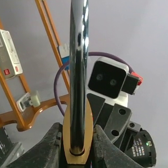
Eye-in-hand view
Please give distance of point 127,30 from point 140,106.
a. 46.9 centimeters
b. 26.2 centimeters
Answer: b
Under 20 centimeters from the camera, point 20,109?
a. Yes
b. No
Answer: b
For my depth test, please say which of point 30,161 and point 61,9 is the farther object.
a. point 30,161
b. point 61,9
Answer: b
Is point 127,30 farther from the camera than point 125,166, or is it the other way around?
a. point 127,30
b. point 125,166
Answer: a
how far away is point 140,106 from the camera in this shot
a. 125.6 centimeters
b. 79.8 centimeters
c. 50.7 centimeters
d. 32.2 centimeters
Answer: b
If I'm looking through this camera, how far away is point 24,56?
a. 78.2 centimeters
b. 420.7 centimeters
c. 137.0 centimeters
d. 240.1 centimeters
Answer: a
